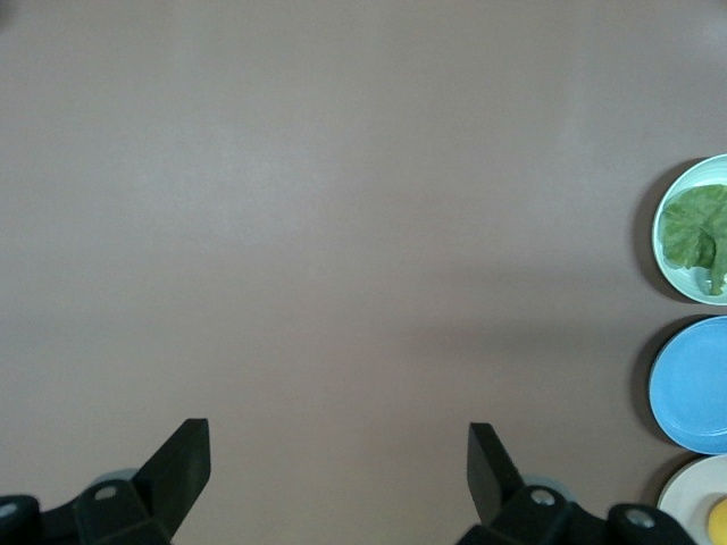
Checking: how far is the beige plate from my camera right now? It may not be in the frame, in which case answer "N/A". 24.7 inches
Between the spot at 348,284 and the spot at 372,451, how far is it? 9.7 inches
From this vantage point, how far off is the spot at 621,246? 23.6 inches
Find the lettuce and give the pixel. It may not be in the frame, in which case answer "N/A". 695,224
